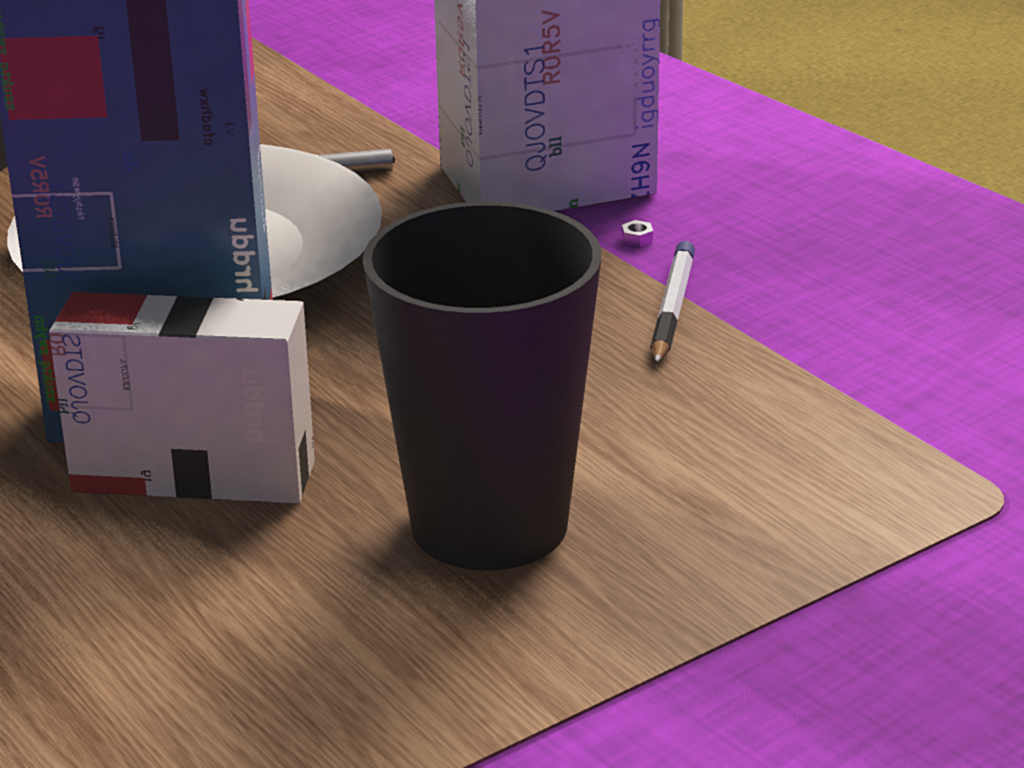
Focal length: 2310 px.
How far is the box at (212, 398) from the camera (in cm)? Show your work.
True size: about 9.2 cm
Endpoints: (58, 392), (310, 402)
Size in pixels = sqrt((310 - 58)^2 + (402 - 392)^2) = 252 px
Depth = focal length * true size / size in pixels = 2310 * 9.2 / 252 = 84.3 cm
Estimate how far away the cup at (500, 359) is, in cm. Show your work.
True size: about 12.9 cm
Endpoints: (472, 202), (536, 559)
Size in pixels = sqrt((536 - 472)^2 + (559 - 202)^2) = 363 px
Depth = focal length * true size / size in pixels = 2310 * 12.9 / 363 = 82.1 cm
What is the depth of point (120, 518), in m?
0.853
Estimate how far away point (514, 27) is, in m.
1.010
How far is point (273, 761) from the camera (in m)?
0.733
